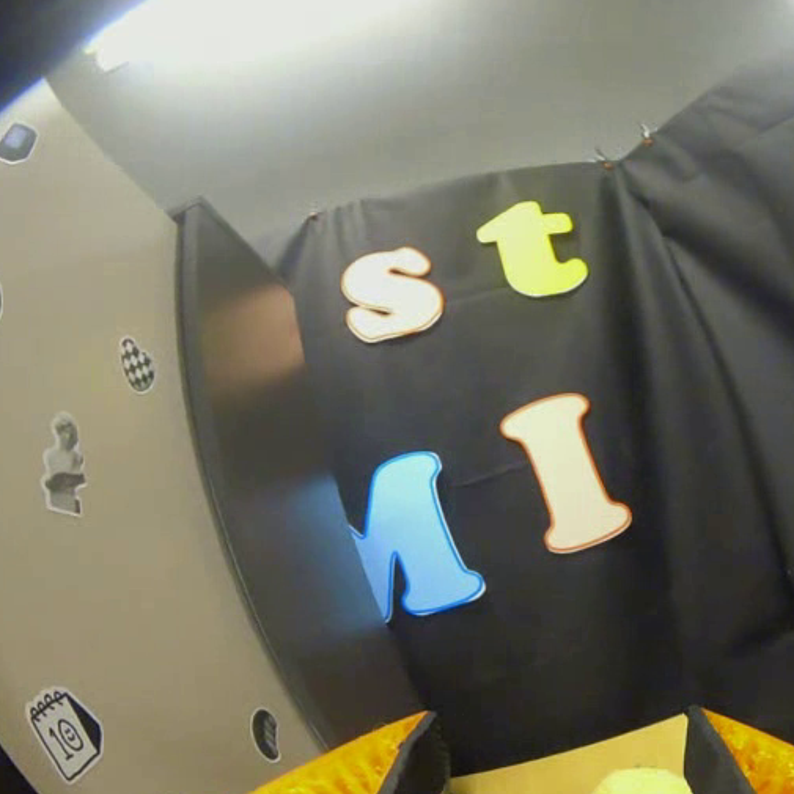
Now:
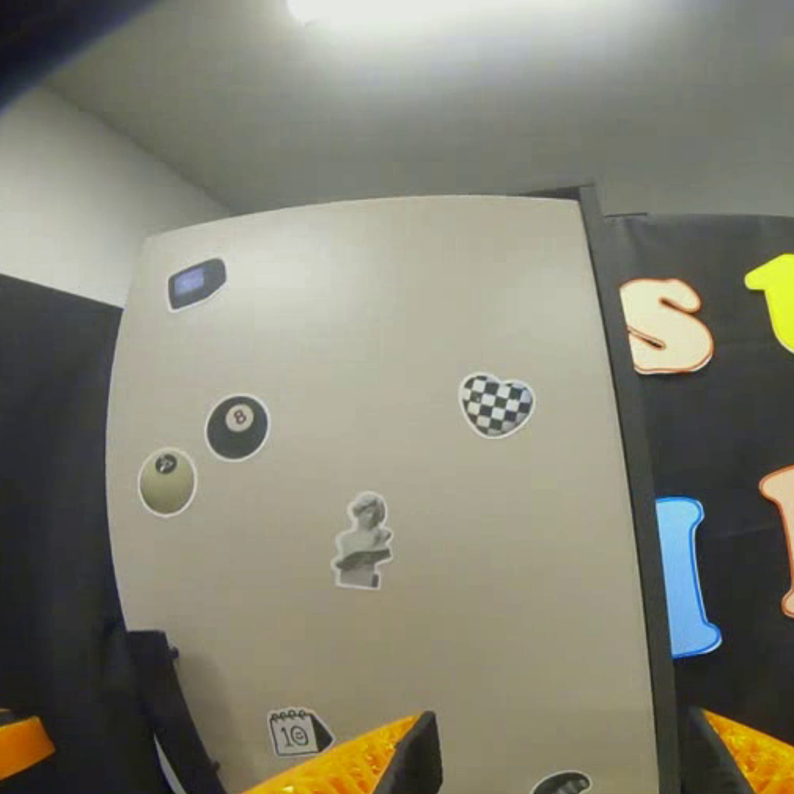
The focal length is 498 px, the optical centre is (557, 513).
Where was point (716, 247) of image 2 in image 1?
[448, 210]
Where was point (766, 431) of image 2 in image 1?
[503, 375]
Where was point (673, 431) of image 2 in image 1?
[404, 390]
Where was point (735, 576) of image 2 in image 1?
[487, 520]
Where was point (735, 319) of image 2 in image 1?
[466, 274]
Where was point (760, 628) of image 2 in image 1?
[526, 568]
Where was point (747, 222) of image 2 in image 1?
[484, 180]
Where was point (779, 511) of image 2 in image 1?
[524, 450]
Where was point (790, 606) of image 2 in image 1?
[553, 542]
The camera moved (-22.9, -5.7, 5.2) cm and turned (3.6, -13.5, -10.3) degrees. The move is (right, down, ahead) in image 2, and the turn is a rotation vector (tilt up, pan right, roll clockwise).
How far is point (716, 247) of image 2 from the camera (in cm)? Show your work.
In image 1: (448, 210)
Lens distortion: too large to triangulate
Depth by eye ≈ 88.8 cm
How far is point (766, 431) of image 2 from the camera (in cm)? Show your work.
In image 1: (503, 375)
Lens distortion: too large to triangulate
Depth by eye ≈ 84.1 cm
